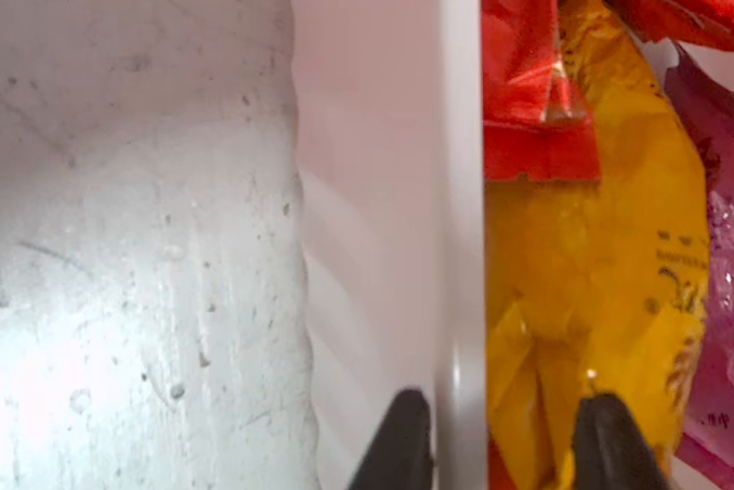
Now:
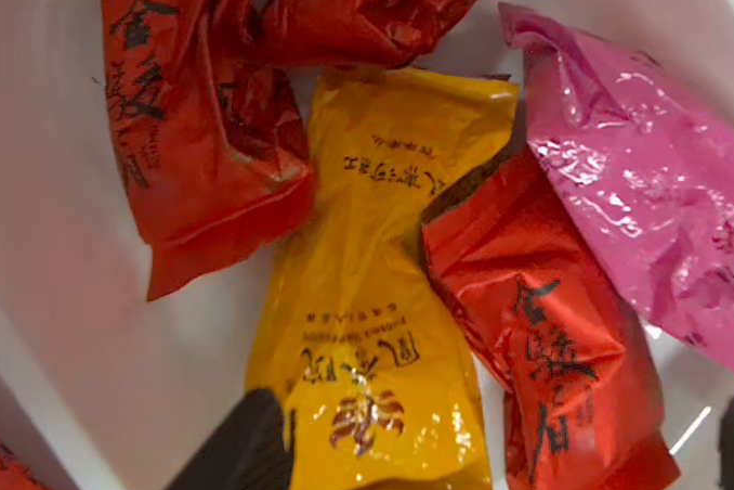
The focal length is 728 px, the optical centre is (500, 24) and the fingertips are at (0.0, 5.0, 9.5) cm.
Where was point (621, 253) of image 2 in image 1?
[717, 316]
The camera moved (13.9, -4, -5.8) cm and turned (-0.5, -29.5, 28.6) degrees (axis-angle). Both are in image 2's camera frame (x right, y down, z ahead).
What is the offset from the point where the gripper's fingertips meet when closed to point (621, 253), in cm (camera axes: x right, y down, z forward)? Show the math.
Same point in image 1: (717, 316)
Lens distortion: small
Corrected for the turn = (717, 316) rotated by (0.5, 29.5, -28.6) degrees = (1433, 116)
Disparity in x = 1433 - 621 = 812 px
Pixels from centre = 1433 - 500 = 933 px
Depth = (focal length * move right - pixels from centre * move ahead) / disparity = (728 * 13.9 - 933 * (-5.8)) / 812 = (10119.2 - (-5411.4)) / 812 = 15530.6 / 812 = 19.1 cm
Right of the camera ~ 3.2 cm
Down from the camera ~ 5.6 cm
Offset = (right, down, depth) - fingertips = (3.2, 5.6, 19.1) - (0.0, 5.0, 9.5) = (3.2, 0.6, 9.6) cm
If I closed now, would that point be between the fingertips? no
